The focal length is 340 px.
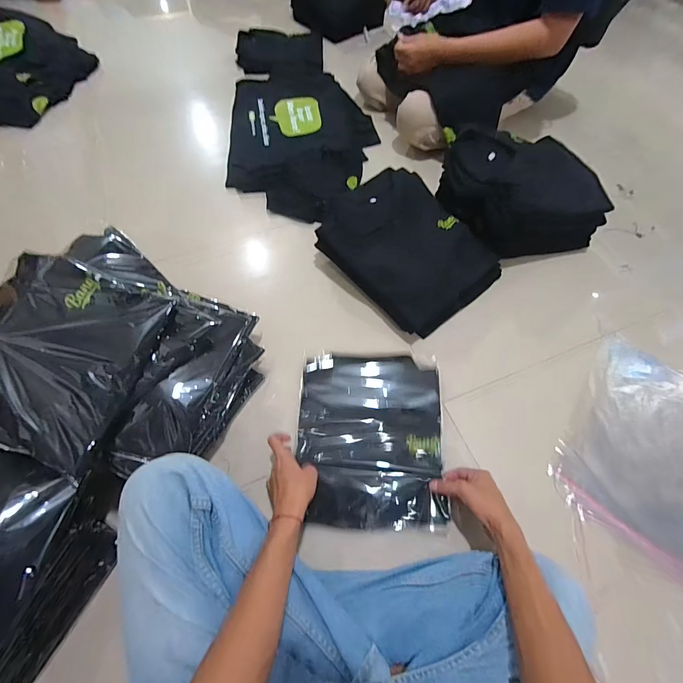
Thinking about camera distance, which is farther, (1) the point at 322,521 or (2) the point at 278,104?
(2) the point at 278,104

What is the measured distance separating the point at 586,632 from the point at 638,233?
925 mm

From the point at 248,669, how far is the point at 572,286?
0.94 meters

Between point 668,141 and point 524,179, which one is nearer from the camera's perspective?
point 524,179

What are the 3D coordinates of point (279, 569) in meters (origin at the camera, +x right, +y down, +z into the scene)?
(-0.075, 0.278, 0.421)

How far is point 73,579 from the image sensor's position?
52.7 cm

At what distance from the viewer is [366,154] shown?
43.19 inches

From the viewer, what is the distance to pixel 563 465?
63.7 centimetres

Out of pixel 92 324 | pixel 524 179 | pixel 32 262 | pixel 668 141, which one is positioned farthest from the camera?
pixel 668 141

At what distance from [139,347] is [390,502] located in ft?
1.54

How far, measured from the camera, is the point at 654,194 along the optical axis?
3.111ft

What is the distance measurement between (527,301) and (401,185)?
0.40 m

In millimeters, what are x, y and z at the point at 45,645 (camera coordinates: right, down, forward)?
(-439, 450, 511)

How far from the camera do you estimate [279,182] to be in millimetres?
1005

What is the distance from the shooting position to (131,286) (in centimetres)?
54.9

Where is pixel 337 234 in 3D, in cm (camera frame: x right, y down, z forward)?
(-0.9, -24.7, 79.5)

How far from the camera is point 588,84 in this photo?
1.35 m

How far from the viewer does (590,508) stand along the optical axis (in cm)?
60.1

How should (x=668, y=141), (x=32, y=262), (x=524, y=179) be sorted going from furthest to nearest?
(x=668, y=141), (x=524, y=179), (x=32, y=262)

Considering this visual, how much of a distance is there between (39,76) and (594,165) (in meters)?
1.90

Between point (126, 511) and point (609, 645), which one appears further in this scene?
point (609, 645)

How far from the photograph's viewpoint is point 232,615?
1.271ft

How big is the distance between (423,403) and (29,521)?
0.64m
